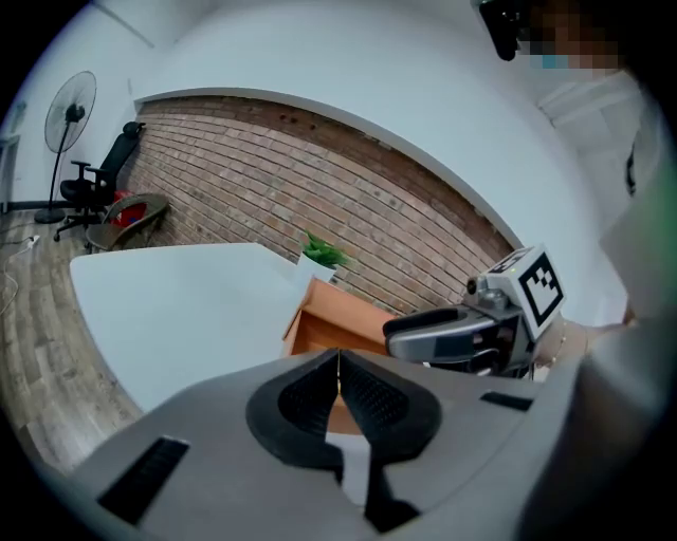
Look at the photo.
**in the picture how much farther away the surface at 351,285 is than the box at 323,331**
About 21.5 inches

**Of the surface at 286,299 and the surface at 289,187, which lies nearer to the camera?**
The surface at 286,299

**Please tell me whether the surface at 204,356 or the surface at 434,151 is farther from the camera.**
The surface at 434,151

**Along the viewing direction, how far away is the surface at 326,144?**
About 26.3 inches

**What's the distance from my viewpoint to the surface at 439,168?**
About 22.7 inches

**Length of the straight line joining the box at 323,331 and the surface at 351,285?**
About 21.7 inches

